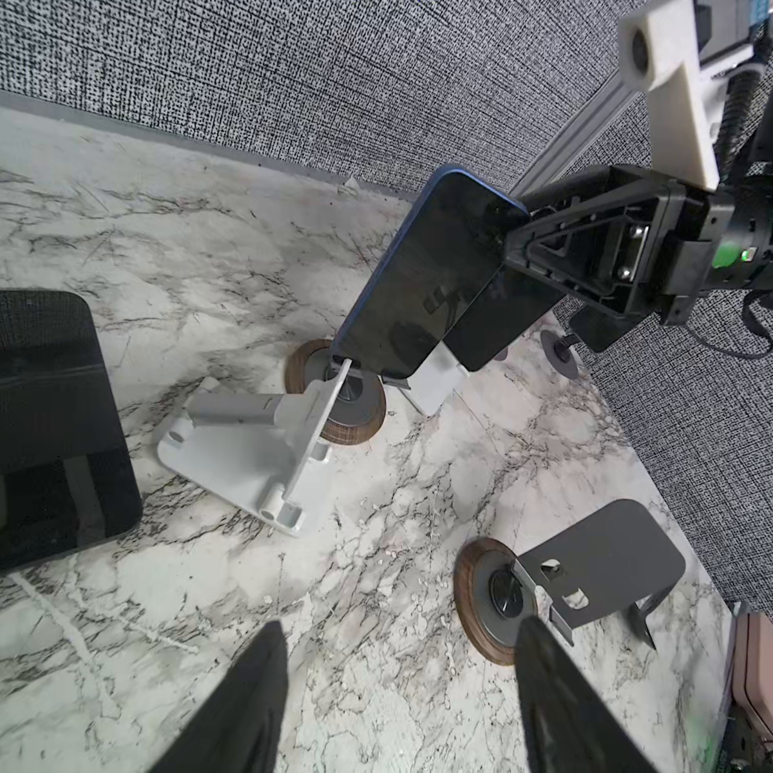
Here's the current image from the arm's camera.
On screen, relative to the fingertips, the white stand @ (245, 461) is higher.
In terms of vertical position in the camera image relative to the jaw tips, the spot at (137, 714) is further down.
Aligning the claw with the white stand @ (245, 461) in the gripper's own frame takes 9.9 centimeters left and 7.7 centimeters down.
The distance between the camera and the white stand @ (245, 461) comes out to 28.6 centimeters.
